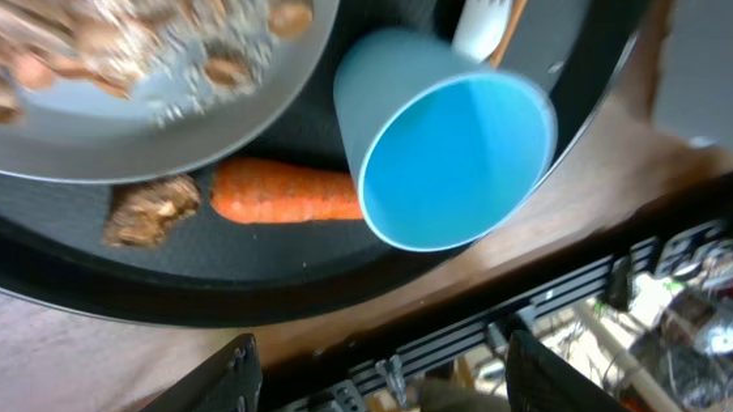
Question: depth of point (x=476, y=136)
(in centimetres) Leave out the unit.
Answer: 18.2

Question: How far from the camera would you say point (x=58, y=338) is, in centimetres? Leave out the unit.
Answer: 26.4

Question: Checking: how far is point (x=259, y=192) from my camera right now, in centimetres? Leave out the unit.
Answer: 20.1

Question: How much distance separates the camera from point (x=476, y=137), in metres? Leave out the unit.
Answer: 0.182

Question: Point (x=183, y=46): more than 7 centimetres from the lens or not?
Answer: yes

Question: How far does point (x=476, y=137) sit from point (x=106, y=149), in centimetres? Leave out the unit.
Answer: 16.0

